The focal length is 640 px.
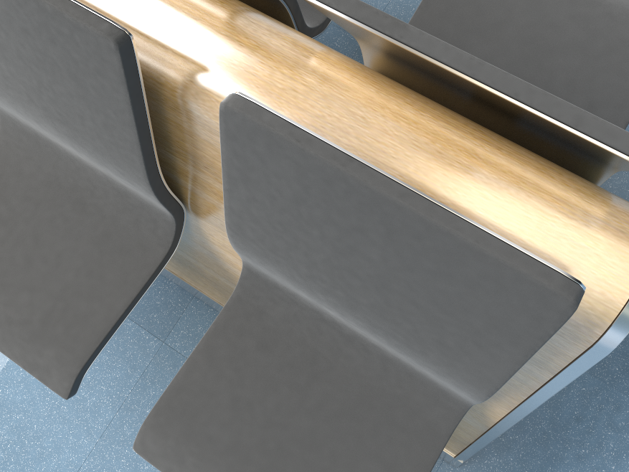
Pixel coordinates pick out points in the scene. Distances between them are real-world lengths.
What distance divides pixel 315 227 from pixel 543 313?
0.32 m

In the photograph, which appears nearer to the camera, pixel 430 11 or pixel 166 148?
pixel 166 148

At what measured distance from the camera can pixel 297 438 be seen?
1172 mm

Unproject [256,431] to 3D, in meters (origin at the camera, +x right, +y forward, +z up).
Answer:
(-0.11, 1.18, -0.36)

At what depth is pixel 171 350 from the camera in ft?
5.40

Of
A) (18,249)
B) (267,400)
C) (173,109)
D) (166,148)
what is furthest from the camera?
(18,249)

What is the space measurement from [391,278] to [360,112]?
0.23 metres

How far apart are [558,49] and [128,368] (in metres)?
1.26

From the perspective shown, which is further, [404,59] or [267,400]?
[267,400]

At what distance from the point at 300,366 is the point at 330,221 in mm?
457

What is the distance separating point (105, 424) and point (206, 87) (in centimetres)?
104

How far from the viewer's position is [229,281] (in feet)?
4.74

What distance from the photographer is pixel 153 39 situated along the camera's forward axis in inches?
37.7

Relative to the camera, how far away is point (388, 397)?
118 centimetres

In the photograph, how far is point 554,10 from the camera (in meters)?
1.29

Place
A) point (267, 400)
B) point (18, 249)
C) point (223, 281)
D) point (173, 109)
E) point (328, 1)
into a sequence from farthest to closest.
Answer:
point (223, 281), point (18, 249), point (267, 400), point (173, 109), point (328, 1)

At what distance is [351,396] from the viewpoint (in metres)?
1.19

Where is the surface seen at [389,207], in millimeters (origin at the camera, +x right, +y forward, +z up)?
(89, 750, 34)

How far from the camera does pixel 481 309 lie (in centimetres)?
79

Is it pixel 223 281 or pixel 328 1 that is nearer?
pixel 328 1

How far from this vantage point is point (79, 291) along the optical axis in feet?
4.23

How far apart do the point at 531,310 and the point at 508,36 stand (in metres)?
0.77

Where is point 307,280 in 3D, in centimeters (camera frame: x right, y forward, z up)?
(-1, 101, -7)
